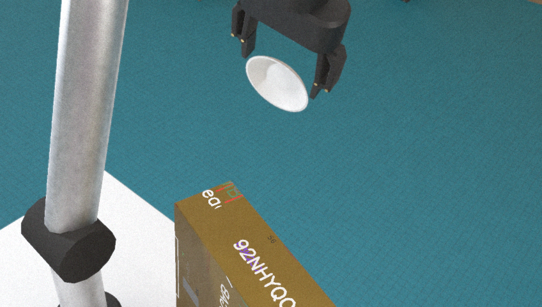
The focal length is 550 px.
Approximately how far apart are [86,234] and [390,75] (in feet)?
7.33

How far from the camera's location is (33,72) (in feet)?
7.62

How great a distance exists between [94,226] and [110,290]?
0.23 m

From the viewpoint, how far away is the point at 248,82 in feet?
7.99

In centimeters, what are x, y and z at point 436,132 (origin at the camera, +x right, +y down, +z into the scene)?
(69.2, -8.7, 230.5)

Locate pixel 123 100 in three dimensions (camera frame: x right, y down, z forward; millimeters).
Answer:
(-602, -217, 2249)

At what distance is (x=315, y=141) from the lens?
7.164 feet

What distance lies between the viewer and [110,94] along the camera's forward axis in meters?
0.48

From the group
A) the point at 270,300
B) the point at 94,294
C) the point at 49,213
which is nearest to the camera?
the point at 270,300

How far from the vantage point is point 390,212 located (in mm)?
1940

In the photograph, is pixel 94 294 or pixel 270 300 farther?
pixel 94 294

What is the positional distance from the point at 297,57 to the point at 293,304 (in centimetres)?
227.9

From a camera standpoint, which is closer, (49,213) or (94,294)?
(49,213)

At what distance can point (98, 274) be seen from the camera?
2.003 ft

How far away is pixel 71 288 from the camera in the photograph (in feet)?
1.95

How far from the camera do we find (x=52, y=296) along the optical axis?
0.73 m

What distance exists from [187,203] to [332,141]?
5.688ft

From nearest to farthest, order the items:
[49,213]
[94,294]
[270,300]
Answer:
1. [270,300]
2. [49,213]
3. [94,294]

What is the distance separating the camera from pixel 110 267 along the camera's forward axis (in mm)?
775

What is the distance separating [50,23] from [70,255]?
2.37 meters

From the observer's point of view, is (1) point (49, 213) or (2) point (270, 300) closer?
(2) point (270, 300)

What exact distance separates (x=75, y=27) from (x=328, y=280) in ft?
4.58

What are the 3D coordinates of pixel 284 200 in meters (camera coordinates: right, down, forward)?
(0.046, 0.164, 1.928)
